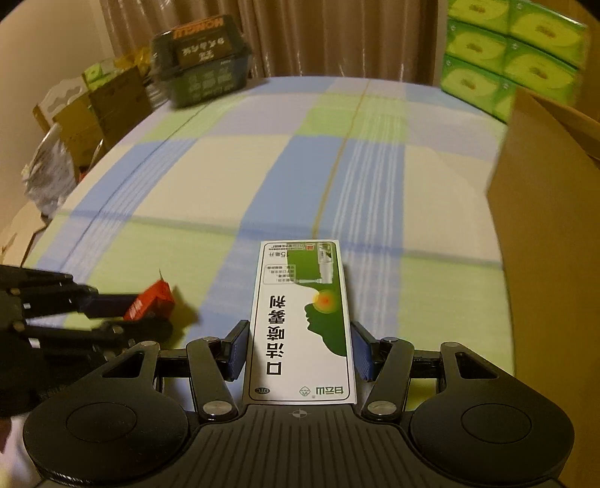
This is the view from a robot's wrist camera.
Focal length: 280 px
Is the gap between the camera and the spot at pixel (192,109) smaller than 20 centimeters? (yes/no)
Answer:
no
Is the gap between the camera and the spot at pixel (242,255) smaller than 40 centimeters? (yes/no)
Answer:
yes
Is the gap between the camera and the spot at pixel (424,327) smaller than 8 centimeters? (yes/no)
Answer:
no
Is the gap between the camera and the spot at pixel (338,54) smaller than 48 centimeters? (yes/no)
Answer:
no
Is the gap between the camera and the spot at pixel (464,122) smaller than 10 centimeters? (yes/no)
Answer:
no
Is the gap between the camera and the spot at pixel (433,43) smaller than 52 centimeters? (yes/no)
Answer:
no
